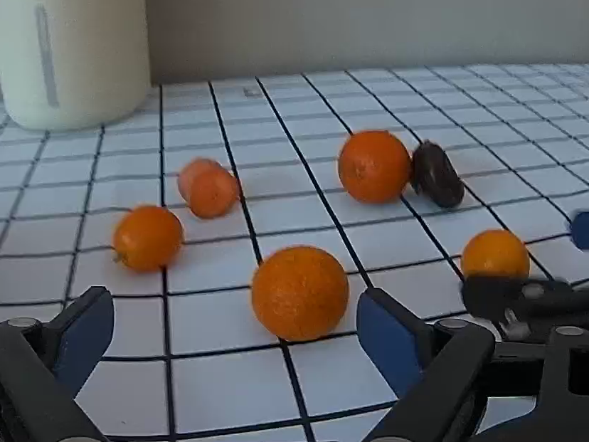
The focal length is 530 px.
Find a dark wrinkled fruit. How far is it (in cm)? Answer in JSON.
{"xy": [435, 180], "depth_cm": 29.1}
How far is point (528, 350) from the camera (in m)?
0.085
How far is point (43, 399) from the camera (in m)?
0.072
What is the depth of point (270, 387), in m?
0.194
